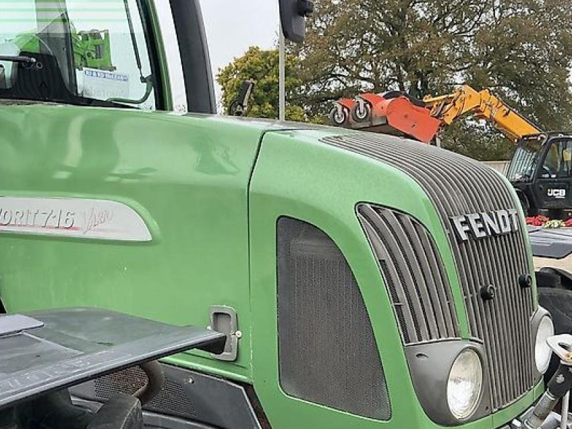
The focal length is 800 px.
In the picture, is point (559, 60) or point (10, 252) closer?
point (10, 252)

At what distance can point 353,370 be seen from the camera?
1.90 meters

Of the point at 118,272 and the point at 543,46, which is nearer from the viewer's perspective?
the point at 118,272

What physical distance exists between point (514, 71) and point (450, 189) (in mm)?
31853

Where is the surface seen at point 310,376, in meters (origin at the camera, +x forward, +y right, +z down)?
(1.97, 0.06, 0.40)

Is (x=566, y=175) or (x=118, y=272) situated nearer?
(x=118, y=272)

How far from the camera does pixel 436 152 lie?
2.38m

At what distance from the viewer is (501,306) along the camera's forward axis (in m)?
2.15

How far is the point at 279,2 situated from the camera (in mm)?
3039

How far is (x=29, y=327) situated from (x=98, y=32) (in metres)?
1.40

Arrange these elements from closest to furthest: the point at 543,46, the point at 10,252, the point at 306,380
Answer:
the point at 306,380 → the point at 10,252 → the point at 543,46

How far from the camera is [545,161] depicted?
59.1 feet

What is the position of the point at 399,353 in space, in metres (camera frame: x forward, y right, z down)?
(1.83, 0.26, 0.32)

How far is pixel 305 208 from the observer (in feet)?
6.36

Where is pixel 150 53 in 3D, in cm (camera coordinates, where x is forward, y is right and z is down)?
(291, -49, -58)

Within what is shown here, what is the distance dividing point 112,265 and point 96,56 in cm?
85

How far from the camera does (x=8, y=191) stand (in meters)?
2.32

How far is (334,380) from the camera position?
6.33 feet

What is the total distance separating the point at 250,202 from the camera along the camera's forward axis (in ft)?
6.61

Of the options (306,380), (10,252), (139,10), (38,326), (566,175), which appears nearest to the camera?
(38,326)

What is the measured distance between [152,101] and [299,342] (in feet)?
4.17

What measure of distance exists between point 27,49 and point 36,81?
105mm

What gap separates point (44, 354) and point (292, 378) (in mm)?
724
